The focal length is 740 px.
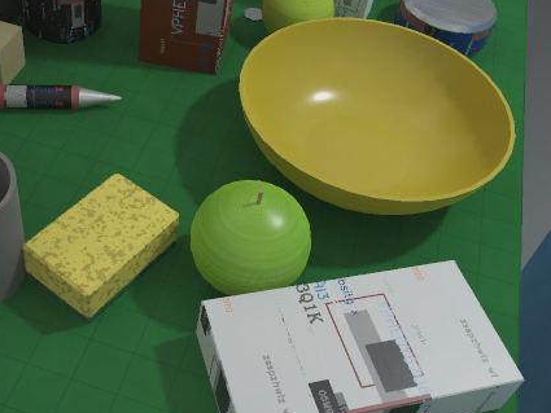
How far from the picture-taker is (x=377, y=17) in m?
0.709

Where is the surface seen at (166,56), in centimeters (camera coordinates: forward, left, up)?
(60.4, 9.0, 12.4)

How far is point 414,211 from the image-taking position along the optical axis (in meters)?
0.492

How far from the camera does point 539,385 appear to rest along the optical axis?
3.812 feet

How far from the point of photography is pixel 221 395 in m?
0.407

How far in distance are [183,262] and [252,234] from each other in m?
0.077

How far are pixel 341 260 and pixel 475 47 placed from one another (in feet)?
0.913

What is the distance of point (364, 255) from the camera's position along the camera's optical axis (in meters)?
0.513

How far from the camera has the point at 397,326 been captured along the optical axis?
43.5cm

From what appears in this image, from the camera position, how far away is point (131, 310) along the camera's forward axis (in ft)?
1.482

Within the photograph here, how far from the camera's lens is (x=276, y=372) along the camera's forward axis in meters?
0.401

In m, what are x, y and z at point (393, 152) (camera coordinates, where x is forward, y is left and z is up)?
(0.581, -0.090, 0.042)

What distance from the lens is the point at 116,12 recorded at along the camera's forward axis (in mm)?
652

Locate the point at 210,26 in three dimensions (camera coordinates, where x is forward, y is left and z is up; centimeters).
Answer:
(57.9, 5.1, 14.2)
